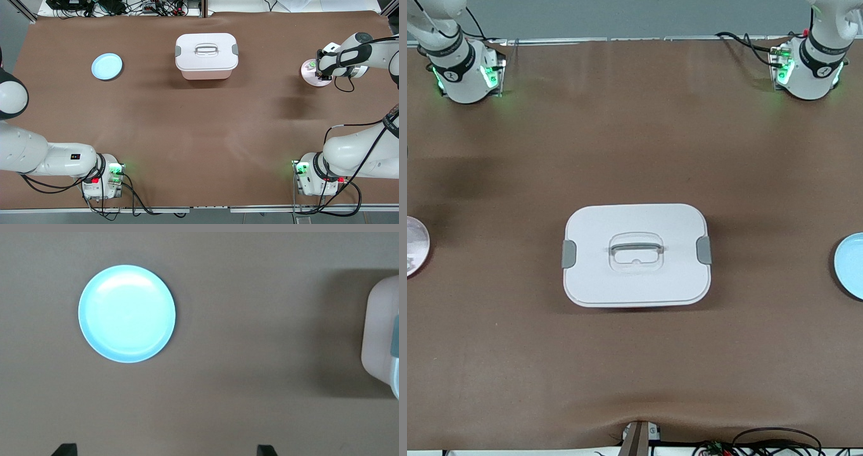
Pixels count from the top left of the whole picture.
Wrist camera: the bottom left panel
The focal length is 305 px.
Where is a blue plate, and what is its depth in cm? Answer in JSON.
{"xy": [126, 313], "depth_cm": 59.0}
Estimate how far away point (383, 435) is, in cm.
63.4
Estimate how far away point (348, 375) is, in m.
0.613
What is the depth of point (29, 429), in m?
0.634
